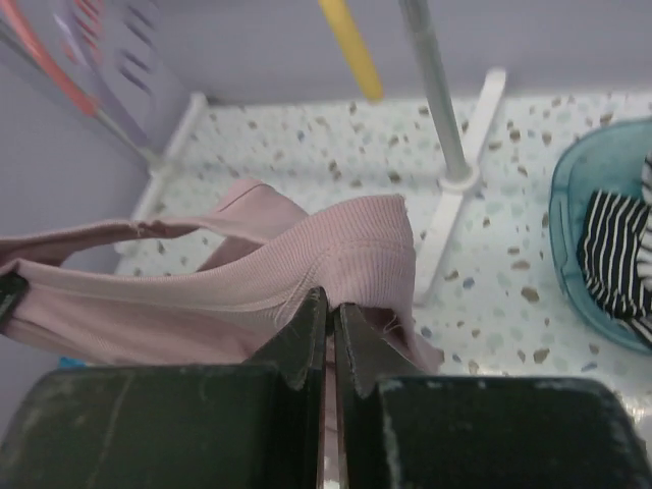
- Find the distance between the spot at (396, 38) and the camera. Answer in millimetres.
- Close to 599 millimetres.
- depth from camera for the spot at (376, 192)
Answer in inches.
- It's about 23.9 inches away.
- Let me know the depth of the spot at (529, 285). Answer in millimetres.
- Depth: 473 millimetres.
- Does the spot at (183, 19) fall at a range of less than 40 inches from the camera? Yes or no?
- Yes
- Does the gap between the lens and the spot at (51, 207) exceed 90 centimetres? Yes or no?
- No
